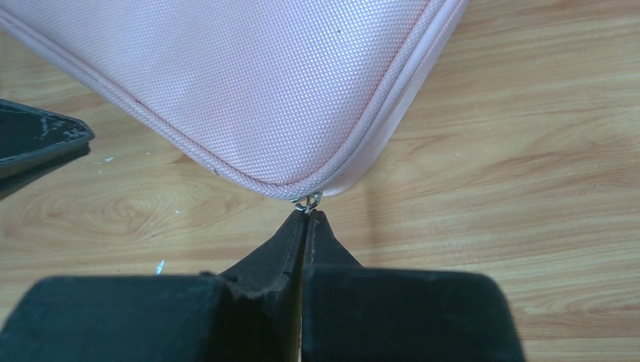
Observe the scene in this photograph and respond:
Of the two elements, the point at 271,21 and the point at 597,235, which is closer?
the point at 271,21

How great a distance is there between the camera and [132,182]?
10.27 inches

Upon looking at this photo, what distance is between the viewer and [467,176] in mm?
206

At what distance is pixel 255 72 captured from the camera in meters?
0.133

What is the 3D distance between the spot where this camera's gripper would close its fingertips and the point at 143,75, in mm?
102

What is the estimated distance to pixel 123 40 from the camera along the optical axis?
0.515ft

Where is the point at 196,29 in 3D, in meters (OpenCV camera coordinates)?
(-0.054, -0.068, 0.145)

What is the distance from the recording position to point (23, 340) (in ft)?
0.099

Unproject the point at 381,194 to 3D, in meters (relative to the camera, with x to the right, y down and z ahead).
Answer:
(0.043, 0.010, 0.217)

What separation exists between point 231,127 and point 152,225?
164mm

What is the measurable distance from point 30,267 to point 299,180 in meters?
0.297

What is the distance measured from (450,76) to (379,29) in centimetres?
11.3

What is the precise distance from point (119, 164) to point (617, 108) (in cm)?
35.0

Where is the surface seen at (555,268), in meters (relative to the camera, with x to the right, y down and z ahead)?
(0.143, 0.053, 0.192)

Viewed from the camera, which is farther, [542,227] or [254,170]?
[542,227]

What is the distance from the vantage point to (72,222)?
27.2cm

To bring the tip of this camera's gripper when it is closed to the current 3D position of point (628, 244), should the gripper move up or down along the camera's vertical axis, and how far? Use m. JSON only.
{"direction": "down", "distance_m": 0.020}

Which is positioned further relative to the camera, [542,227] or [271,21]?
[542,227]

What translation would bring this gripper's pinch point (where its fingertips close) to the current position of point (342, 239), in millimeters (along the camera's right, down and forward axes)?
(23, 23, 72)

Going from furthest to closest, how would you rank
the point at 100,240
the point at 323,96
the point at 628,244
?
1. the point at 100,240
2. the point at 628,244
3. the point at 323,96

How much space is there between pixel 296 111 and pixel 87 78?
0.126 m

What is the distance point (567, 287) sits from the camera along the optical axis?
19.0 centimetres

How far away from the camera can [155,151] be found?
0.845 ft

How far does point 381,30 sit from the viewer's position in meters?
0.119

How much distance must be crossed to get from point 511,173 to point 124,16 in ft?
0.766

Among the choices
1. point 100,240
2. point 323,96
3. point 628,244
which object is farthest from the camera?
point 100,240

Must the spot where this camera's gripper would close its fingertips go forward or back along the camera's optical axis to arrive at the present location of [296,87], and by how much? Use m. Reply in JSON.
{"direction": "back", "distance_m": 0.023}
